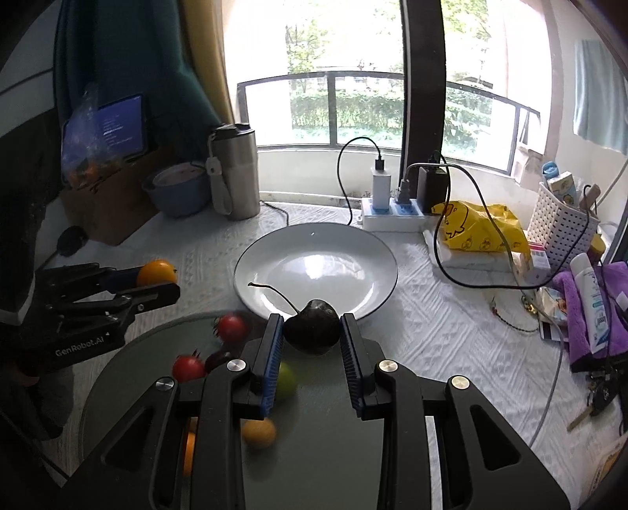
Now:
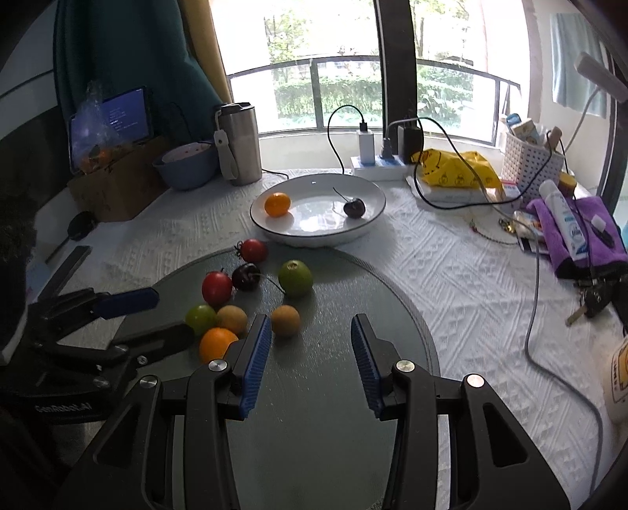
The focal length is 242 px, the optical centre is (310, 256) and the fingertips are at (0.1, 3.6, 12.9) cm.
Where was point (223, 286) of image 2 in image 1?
[195, 374]
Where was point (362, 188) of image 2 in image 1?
[371, 249]
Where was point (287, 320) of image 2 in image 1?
[261, 436]
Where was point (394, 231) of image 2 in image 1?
[402, 312]
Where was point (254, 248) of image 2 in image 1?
[233, 329]
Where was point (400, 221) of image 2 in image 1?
[411, 297]
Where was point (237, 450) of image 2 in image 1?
out of view
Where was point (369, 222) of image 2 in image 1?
[375, 310]
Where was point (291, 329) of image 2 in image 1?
[266, 442]
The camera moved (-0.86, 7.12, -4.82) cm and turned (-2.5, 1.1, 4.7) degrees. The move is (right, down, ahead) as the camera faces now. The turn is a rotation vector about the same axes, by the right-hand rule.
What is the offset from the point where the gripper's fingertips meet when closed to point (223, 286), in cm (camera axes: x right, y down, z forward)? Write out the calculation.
In image 1: (195, 374)
Lens distortion: too large to triangulate
Estimated depth ≈ 21.4 cm
Right of the camera ≈ -8.1 cm
Down from the camera ≈ 2.8 cm
From the fingertips = (right, down, depth) − fingertips = (-8.1, 2.8, 21.4) − (0.1, 3.6, 12.9) = (-8.2, -0.8, 8.5) cm
Between the fingers? no
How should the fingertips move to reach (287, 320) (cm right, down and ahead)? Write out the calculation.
In image 1: (261, 436)
Lens distortion: too large to triangulate
Estimated depth ≈ 18.1 cm
Right of the camera = (x − centre x) × depth / focal length = (287 − 310) × 18.1 / 242 = -1.7 cm
Down from the camera = (y − centre y) × depth / focal length = (320 − 256) × 18.1 / 242 = 4.8 cm
From the fingertips = (right, down, depth) − fingertips = (-1.7, 4.8, 18.1) − (0.1, 3.6, 12.9) = (-1.8, 1.2, 5.2) cm
Between the fingers? no
